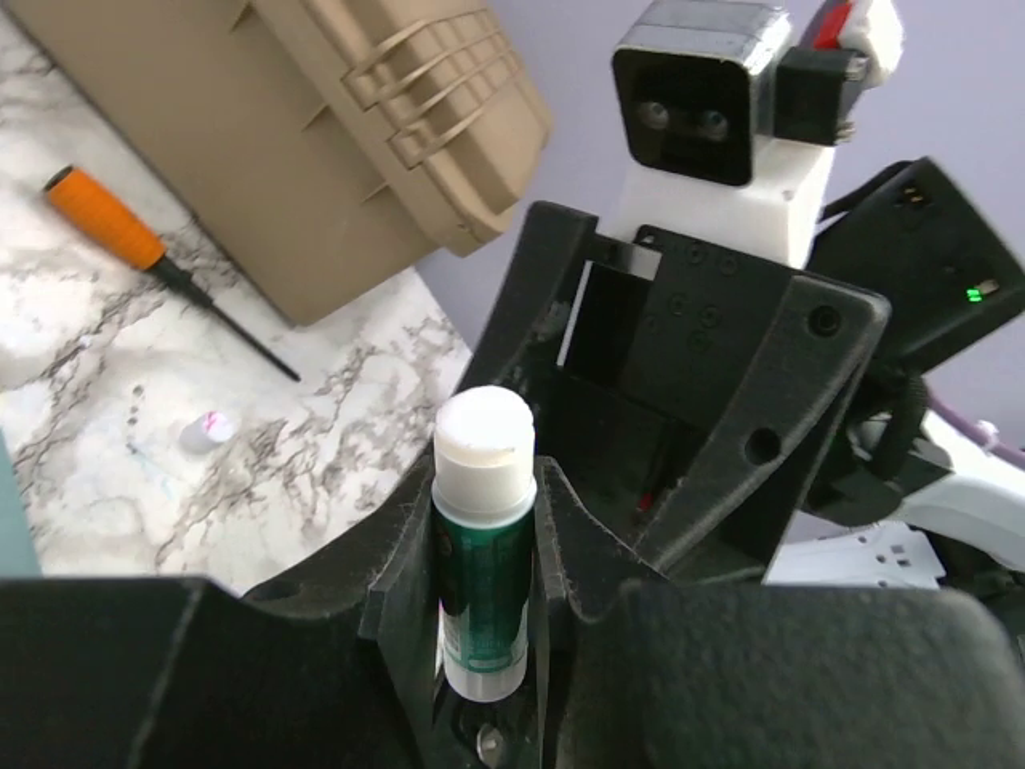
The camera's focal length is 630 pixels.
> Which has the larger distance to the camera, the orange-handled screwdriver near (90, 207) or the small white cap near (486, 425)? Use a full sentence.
Between the small white cap near (486, 425) and the orange-handled screwdriver near (90, 207), the one that lies farther from the camera is the orange-handled screwdriver.
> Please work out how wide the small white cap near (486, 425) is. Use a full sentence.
The physical width of the small white cap near (486, 425) comes out to 0.7in.
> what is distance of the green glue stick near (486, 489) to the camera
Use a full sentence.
The depth of the green glue stick near (486, 489) is 4.1in.
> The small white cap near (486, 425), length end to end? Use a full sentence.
The real-world length of the small white cap near (486, 425) comes to approximately 0.9in.
